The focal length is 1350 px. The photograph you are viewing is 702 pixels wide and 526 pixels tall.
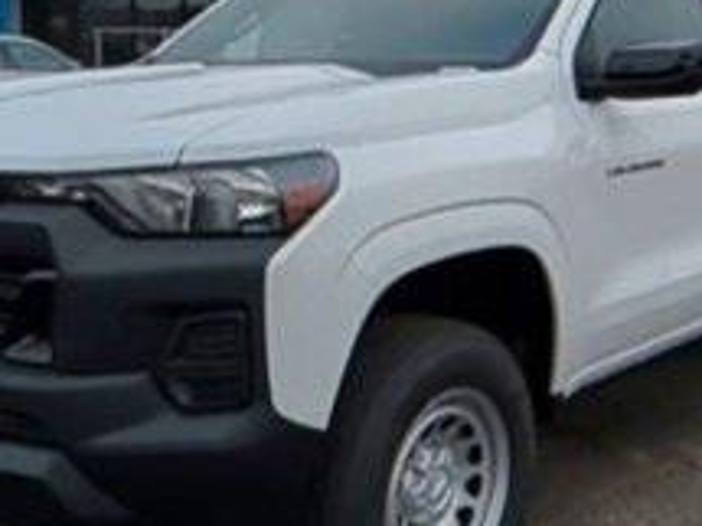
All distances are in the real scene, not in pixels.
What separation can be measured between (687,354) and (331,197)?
13.7 feet

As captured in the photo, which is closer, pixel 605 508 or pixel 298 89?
pixel 298 89

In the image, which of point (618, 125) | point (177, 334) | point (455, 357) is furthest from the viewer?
point (618, 125)

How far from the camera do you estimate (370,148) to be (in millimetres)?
3178

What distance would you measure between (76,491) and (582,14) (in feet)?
7.06

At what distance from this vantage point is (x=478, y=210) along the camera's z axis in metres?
3.45

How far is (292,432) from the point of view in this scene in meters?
2.95

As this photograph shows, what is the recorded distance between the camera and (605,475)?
496 cm

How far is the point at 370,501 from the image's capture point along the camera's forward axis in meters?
3.19

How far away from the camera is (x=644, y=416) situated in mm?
5703

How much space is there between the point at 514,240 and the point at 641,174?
31.2 inches

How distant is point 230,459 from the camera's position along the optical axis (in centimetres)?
287

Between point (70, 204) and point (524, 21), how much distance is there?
1.69 meters

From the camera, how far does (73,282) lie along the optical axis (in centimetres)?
286

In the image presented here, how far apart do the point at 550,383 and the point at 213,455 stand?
1.38m

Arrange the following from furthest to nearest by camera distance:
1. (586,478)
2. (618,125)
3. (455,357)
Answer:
(586,478) → (618,125) → (455,357)

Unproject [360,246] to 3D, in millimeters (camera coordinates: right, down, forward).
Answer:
(22, -37, 3074)

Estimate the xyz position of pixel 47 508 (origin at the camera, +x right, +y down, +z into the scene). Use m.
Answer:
(-0.66, 0.54, 2.93)

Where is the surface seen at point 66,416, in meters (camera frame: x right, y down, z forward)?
(-0.60, 0.33, 2.86)

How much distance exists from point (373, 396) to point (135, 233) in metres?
0.71

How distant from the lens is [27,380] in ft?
9.55

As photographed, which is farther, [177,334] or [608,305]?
[608,305]

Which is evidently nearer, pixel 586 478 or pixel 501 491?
pixel 501 491
